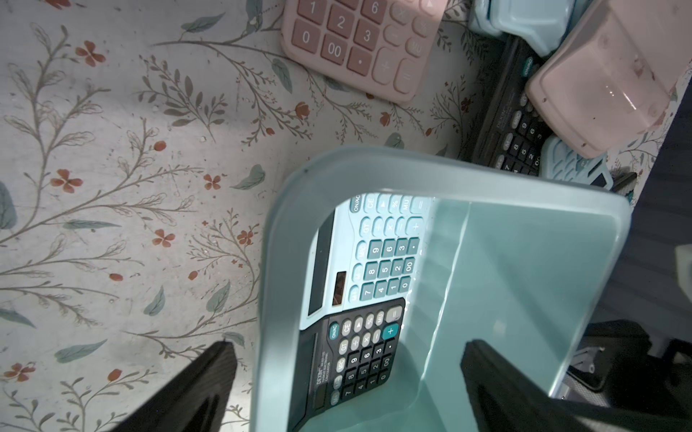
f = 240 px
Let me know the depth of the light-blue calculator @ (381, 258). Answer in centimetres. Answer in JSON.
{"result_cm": 23.8}

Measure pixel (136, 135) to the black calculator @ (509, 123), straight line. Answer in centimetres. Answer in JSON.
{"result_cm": 32.3}

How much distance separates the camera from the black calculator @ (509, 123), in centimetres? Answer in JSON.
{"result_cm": 24.9}

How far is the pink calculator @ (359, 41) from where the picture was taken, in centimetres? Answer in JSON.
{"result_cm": 18.1}

